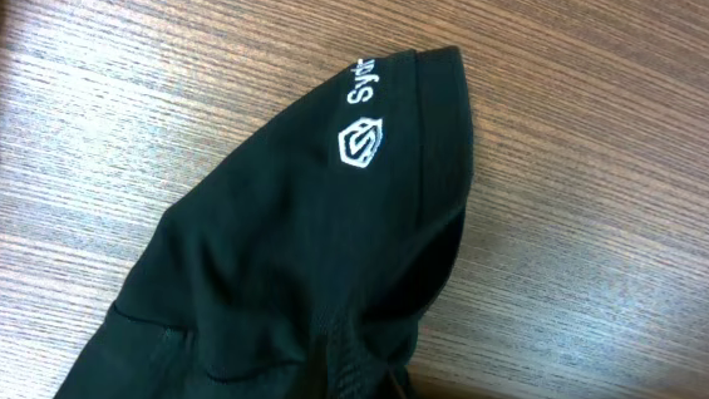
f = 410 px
real distance the spot at [114, 340] to the spot at [99, 343]: 6 millimetres
range to the spot at [114, 340]: 161 millimetres
camera range to the spot at [72, 234]: 159 millimetres
distance camera to the spot at [595, 398]: 188 millimetres
camera range to the spot at [203, 122]: 164 millimetres
the spot at [99, 343] camera range: 160 millimetres
